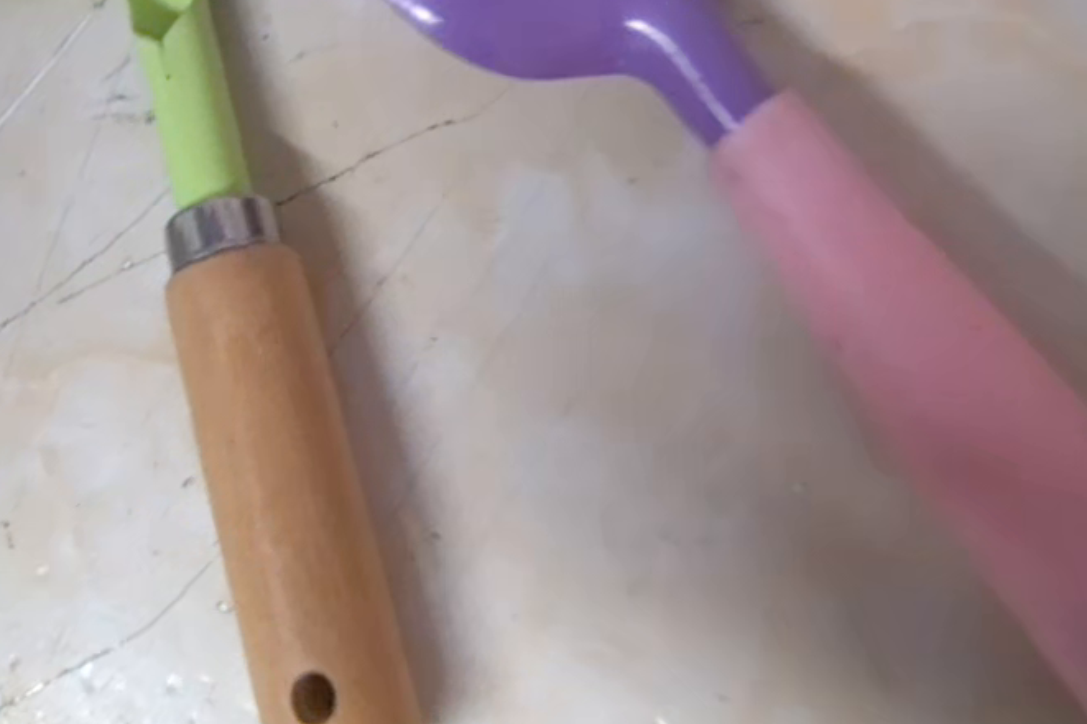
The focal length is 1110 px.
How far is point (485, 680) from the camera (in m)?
0.175
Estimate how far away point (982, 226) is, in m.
0.166
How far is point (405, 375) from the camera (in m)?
0.184
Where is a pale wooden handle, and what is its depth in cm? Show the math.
Pixel: (328, 665)
Endpoints: (221, 549), (367, 513)
Span in pixels = √((367 - 221)² + (549 - 513)²) = 150 px
Real span ≈ 2.2 cm
Depth = focal length · real span / span in pixels = 1110 · 2.2 / 150 = 16.3 cm
